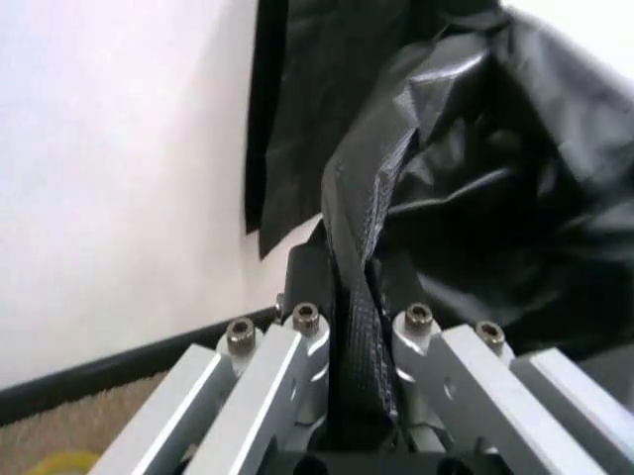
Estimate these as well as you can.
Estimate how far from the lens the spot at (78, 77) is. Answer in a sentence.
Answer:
In camera coordinates, the spot at (78, 77) has a depth of 265 mm.
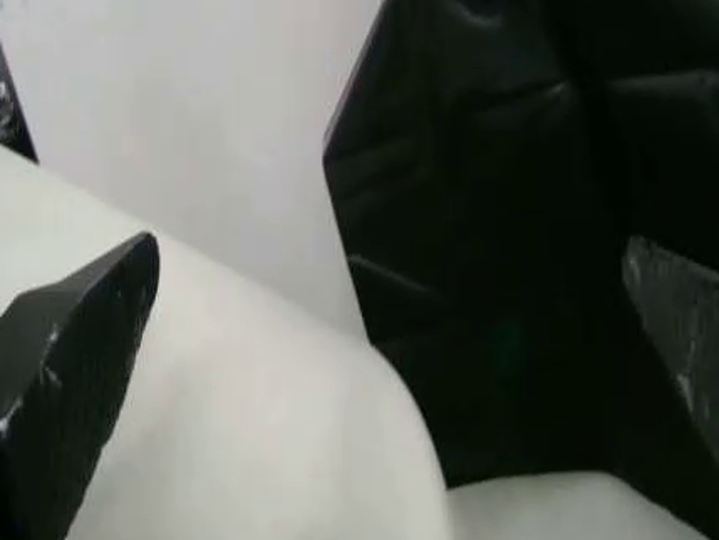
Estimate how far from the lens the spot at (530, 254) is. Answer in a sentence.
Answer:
In camera coordinates, the spot at (530, 254) has a depth of 392 mm.
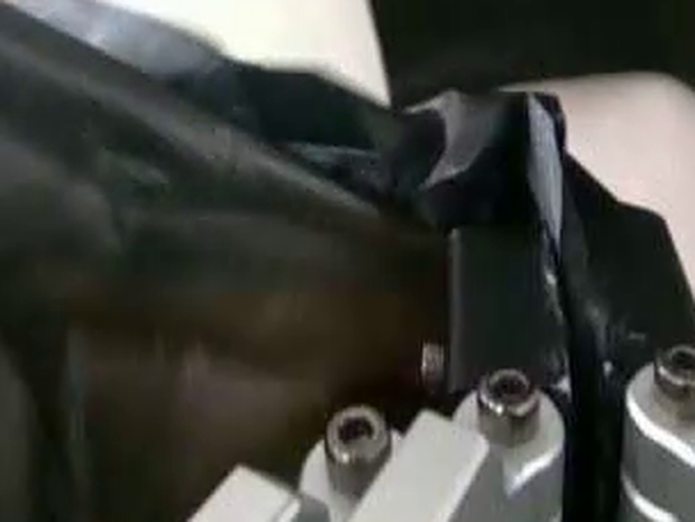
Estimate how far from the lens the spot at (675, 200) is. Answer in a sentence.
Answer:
In camera coordinates, the spot at (675, 200) has a depth of 430 mm.
